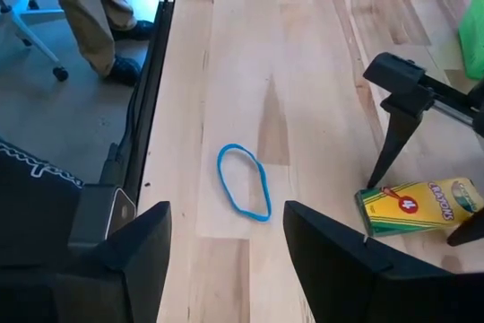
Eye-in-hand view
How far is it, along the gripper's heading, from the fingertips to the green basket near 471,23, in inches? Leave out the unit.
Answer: 10.3
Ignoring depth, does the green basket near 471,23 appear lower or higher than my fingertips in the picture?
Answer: higher
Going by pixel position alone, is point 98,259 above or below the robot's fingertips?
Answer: below
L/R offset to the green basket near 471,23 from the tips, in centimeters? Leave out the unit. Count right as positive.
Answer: 28.7
